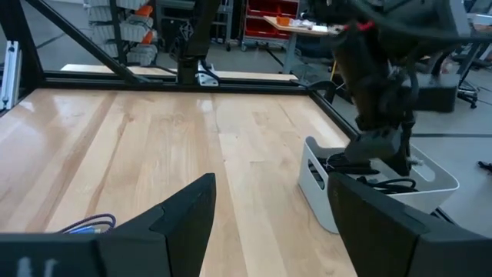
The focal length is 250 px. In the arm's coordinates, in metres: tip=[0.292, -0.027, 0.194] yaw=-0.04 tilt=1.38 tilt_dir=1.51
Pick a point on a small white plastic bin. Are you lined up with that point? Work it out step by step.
Small white plastic bin: at (429, 178)
Where the gripper would land, going straight down: below the image
Gap right in the image ≈ 0.290 m
Gap up in the image ≈ 0.211 m
Image right, in the arm's axes = (cos(yaw), sin(yaw)) = (cos(-0.04), sin(-0.04)) = (0.999, -0.040)
Image up, in the arm's axes = (-sin(yaw), cos(yaw)) = (0.040, 0.999)
Move = gap right × image right + gap up × image up = 0.290 × (0.999, -0.040) + 0.211 × (0.040, 0.999) = (0.298, 0.199) m
New position = tip + move = (0.292, -0.027) + (0.298, 0.199) = (0.590, 0.172) m
Distance to move = √(0.298² + 0.199²) = 0.358 m
Lined up (within 0.02 m)? 0.358 ≥ 0.02, so no
